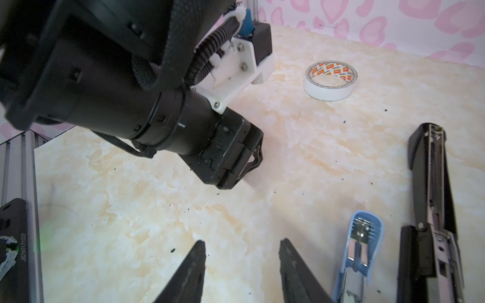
Compute the distance along the gripper's forward axis from the finger tips to the tape roll. In centimetres, please.
Approx. 31.4 cm

how much do we shift the wrist sideways to center the fingers on the tape roll
In centimetres, please.
Right 20.0 cm

To point directly at the tape roll, which way does the arm need to shift in the wrist camera view, upward or downward?
Up

